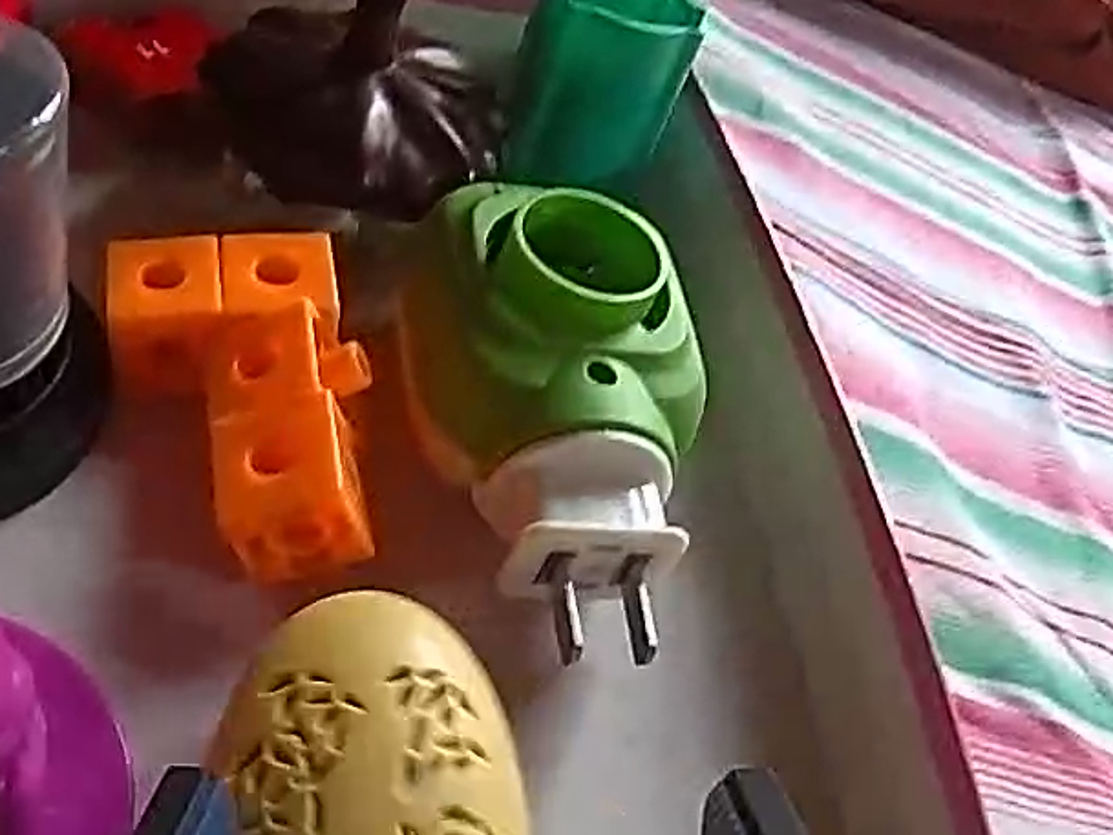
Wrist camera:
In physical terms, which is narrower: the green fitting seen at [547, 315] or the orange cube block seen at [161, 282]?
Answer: the orange cube block
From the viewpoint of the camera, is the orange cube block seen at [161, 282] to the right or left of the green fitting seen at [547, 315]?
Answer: left
